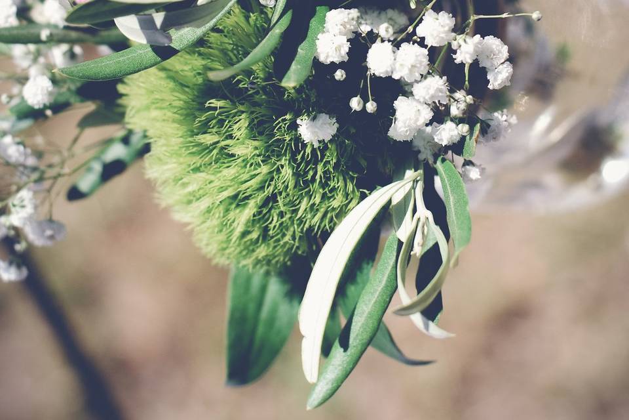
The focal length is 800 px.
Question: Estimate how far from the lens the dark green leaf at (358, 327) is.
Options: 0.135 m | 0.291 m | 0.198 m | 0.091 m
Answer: 0.198 m

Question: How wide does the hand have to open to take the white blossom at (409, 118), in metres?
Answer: 0.010 m

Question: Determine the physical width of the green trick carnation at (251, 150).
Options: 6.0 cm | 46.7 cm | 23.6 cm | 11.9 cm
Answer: 6.0 cm

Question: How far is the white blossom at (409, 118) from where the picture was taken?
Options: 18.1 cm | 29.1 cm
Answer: 18.1 cm

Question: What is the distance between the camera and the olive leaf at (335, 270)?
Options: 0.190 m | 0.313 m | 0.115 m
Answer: 0.190 m

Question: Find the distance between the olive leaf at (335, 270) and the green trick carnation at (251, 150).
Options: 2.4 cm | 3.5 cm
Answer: 3.5 cm

